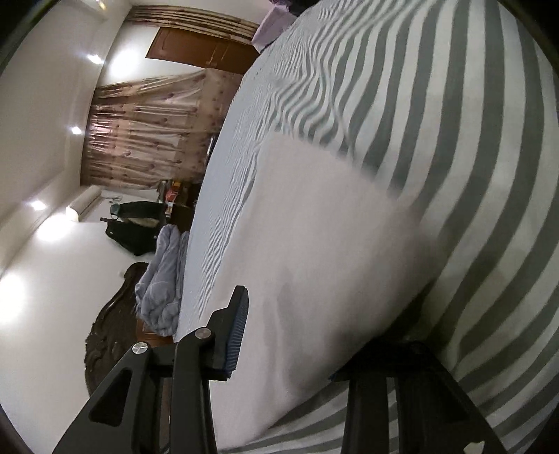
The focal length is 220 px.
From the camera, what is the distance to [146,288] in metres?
1.151

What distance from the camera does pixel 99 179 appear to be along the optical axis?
2.755 m

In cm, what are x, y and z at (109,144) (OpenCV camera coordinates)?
(-280.5, -153.9, 251.4)

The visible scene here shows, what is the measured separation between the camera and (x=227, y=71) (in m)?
2.492

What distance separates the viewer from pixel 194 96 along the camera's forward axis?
255.6 centimetres

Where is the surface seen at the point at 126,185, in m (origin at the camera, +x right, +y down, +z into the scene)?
(-2.614, -0.892, 2.984)

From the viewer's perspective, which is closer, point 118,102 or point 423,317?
point 423,317

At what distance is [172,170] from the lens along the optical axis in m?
3.085

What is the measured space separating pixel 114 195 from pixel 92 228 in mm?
1015

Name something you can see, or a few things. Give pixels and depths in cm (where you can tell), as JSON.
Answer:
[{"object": "dark wooden headboard", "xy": [104, 332], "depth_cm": 122.8}, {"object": "pants", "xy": [314, 227]}]

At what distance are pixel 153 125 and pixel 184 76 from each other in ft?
2.985

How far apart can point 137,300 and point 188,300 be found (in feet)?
2.493

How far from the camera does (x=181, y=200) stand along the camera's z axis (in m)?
2.847

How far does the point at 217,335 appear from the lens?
0.082 meters

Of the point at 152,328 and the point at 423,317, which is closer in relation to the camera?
the point at 423,317

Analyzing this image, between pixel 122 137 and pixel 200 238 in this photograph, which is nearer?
pixel 200 238

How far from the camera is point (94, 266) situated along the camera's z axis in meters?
1.723

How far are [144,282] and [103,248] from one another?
1.522 m
